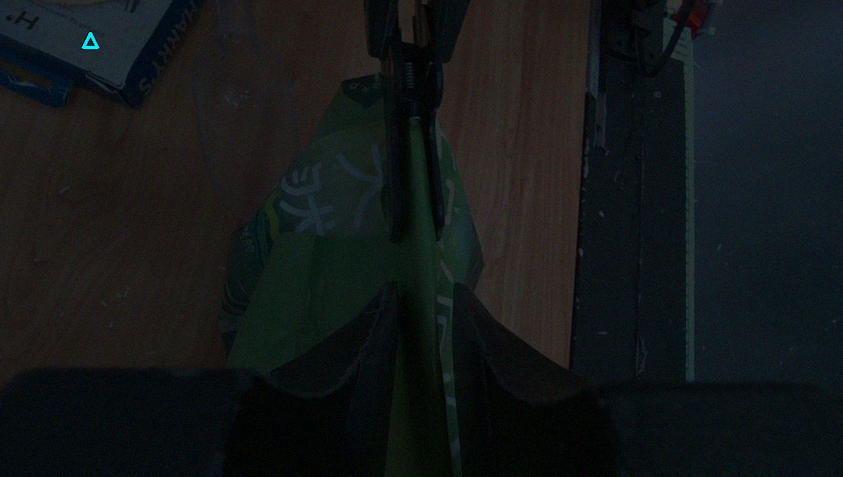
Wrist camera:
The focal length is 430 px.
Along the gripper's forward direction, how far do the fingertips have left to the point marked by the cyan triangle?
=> About 0.171 m
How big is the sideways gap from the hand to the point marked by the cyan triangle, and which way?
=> Left 0.201 m
